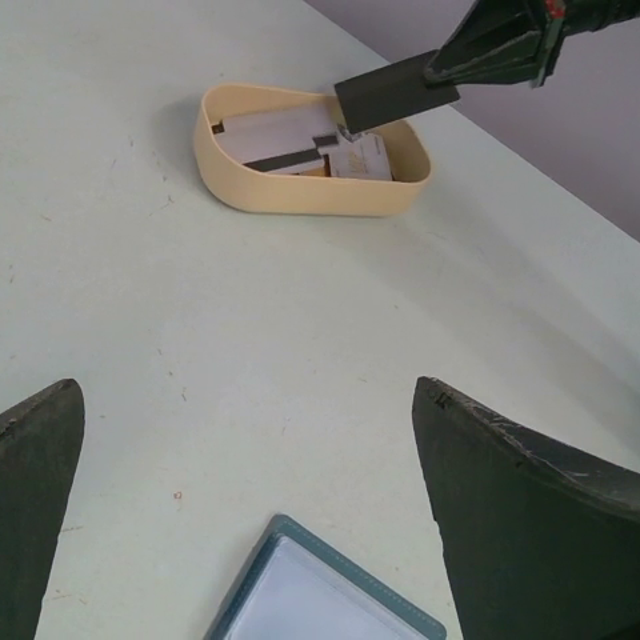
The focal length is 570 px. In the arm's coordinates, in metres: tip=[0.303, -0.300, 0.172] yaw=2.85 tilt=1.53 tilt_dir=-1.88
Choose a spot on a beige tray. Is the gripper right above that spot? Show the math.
Beige tray: pixel (256, 192)
Going straight down, the gripper lands at: (149, 555)
Offset right in the picture ≈ 0.047 m
Offset up in the picture ≈ 0.244 m
Picture right, in the arm's axes = (cos(yaw), sin(yaw)) = (cos(2.85), sin(2.85)) = (-0.958, 0.287)
Picture up, in the arm's axes = (-sin(yaw), cos(yaw)) = (-0.287, -0.958)
Move = offset right × picture right + offset up × picture up = 0.047 × (-0.958, 0.287) + 0.244 × (-0.287, -0.958) = (-0.115, -0.220) m
Goal = tip + move = (0.303, -0.300) + (-0.115, -0.220) = (0.188, -0.520) m
Distance to move = √((-0.115)² + (-0.220)²) = 0.248 m
Lined up (within 0.02 m)? 0.248 ≥ 0.02, so no
